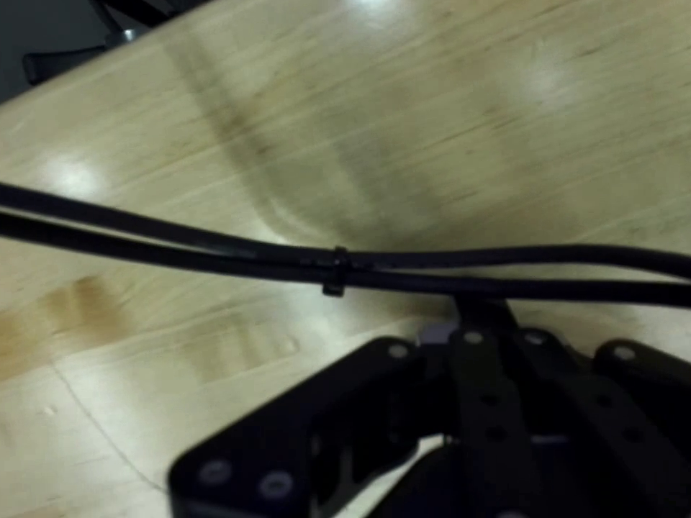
**Question:** Looking at this photo, what's the depth of the point at (340, 91)? Give it in centimetres.
**Answer:** 17.5 centimeters

**Question:** What's the as-the-crow-flies distance from the point at (235, 367) to the point at (507, 269)? Give it in centimetres.
**Answer:** 10.2 centimeters

**Question:** The point at (507, 269) and the point at (165, 416): which of them is farther from the lens?
**Answer:** the point at (165, 416)

**Question:** Please tell me the depth of the point at (264, 262) as seen from the camera. Give it in centimetres.
**Answer:** 14.8 centimeters

